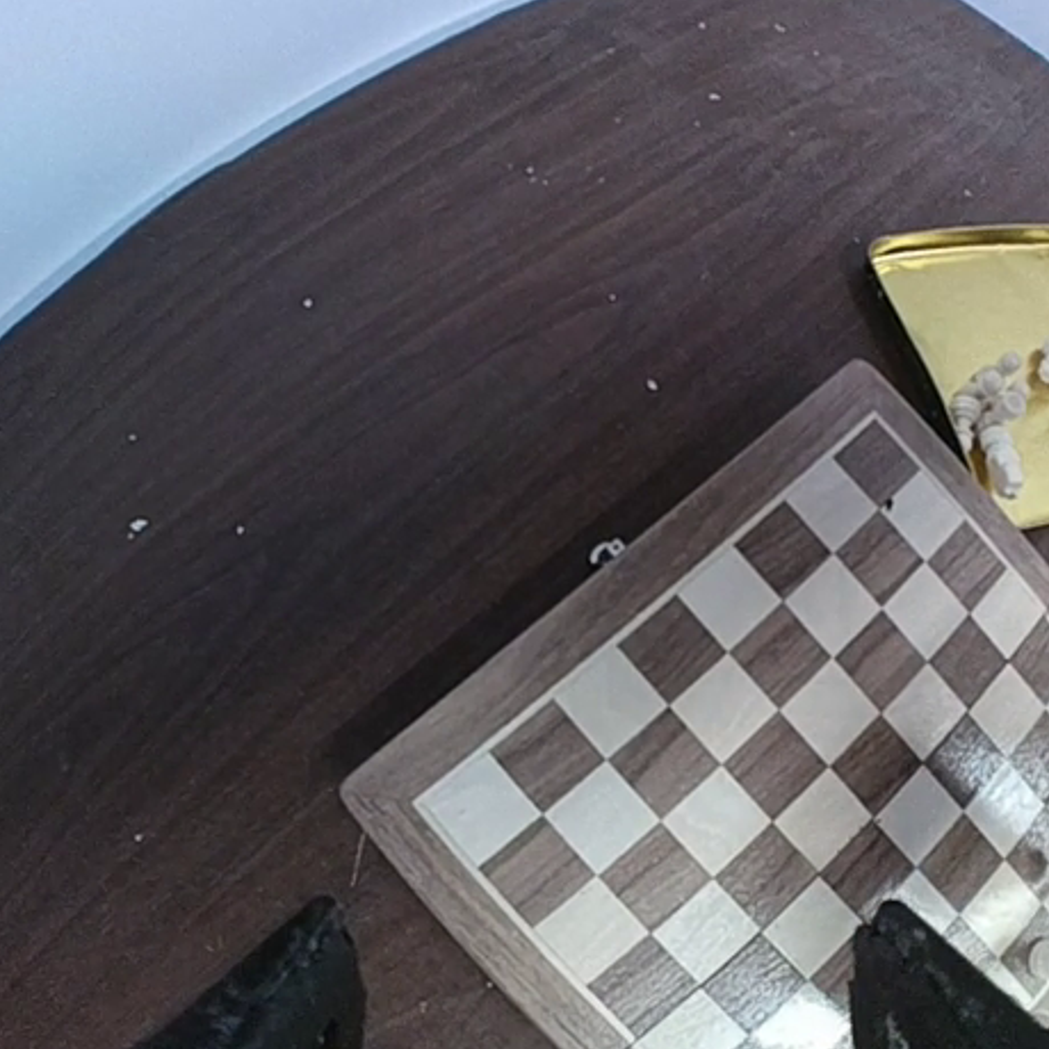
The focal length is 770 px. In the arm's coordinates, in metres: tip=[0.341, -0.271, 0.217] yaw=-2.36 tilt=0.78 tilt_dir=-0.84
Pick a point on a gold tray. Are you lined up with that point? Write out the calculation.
Gold tray: at (977, 293)
Going straight down, the gripper lands at: (581, 871)
Offset right in the picture ≈ 0.223 m
Offset up in the picture ≈ 0.291 m
Picture right, in the arm's axes = (cos(yaw), sin(yaw)) = (cos(-2.36), sin(-2.36)) = (-0.710, -0.704)
Picture up, in the arm's axes = (-sin(yaw), cos(yaw)) = (0.704, -0.710)
Move = offset right × picture right + offset up × picture up = 0.223 × (-0.710, -0.704) + 0.291 × (0.704, -0.710) = (0.047, -0.364) m
New position = tip + move = (0.341, -0.271) + (0.047, -0.364) = (0.388, -0.635) m
Distance to move = √(0.047² + (-0.364)²) = 0.367 m
Lined up (within 0.02 m)? 0.367 ≥ 0.02, so no
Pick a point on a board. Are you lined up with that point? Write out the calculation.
Board: at (824, 703)
Going straight down, the gripper lands at: (581, 871)
Offset right in the picture ≈ 0.094 m
Offset up in the picture ≈ 0.062 m
Picture right, in the arm's axes = (cos(yaw), sin(yaw)) = (cos(-2.36), sin(-2.36)) = (-0.710, -0.704)
Picture up, in the arm's axes = (-sin(yaw), cos(yaw)) = (0.704, -0.710)
Move = offset right × picture right + offset up × picture up = 0.094 × (-0.710, -0.704) + 0.062 × (0.704, -0.710) = (-0.023, -0.110) m
New position = tip + move = (0.341, -0.271) + (-0.023, -0.110) = (0.318, -0.381) m
Distance to move = √((-0.023)² + (-0.110)²) = 0.112 m
Lined up (within 0.02 m)? 0.112 ≥ 0.02, so no
